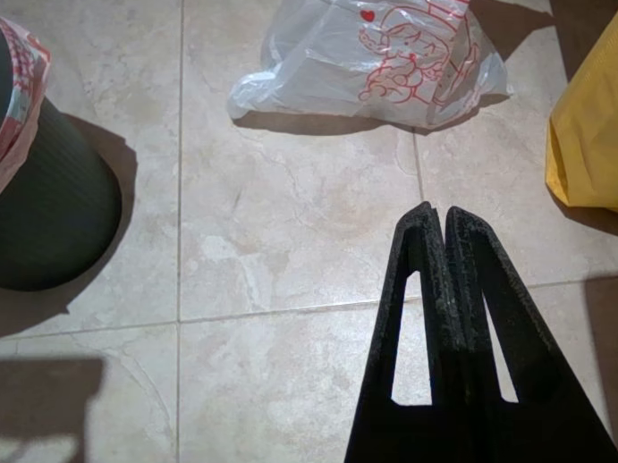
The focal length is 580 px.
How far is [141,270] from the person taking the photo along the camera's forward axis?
73.2 centimetres

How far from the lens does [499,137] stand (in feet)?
2.344

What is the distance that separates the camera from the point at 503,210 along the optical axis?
0.678 m

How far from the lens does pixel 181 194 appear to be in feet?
2.480

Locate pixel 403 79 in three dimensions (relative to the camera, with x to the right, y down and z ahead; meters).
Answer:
(0.109, -0.174, 0.647)

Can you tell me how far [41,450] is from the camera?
26.82 inches

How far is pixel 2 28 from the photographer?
548 mm

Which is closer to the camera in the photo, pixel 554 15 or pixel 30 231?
pixel 30 231

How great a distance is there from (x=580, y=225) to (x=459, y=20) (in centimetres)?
28.9

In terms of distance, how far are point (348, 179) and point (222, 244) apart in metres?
0.175

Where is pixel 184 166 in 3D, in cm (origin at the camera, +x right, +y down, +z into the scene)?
(-15.5, -8.3, 76.8)

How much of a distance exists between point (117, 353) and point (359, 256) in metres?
0.303

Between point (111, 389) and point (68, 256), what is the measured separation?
15.9cm

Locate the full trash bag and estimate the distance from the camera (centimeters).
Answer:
(381, 32), 59.4 centimeters

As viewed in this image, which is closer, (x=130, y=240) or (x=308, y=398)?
(x=308, y=398)

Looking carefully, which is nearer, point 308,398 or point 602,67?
point 602,67

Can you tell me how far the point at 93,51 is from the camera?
2.787 feet

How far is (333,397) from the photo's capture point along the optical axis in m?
0.643
